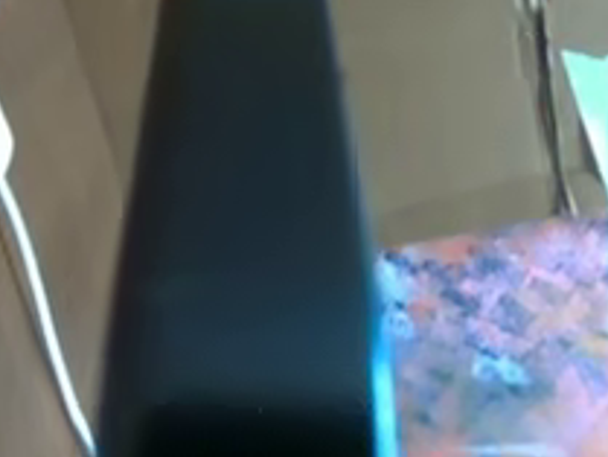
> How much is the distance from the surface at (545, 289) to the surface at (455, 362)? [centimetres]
About 13.0 cm
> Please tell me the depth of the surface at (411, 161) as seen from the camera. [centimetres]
About 98.8 cm
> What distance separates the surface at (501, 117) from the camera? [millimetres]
About 967 mm
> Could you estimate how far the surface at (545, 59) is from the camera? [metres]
About 0.943 m
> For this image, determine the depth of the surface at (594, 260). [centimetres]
About 103.6 cm
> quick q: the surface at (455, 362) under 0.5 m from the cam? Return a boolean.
False
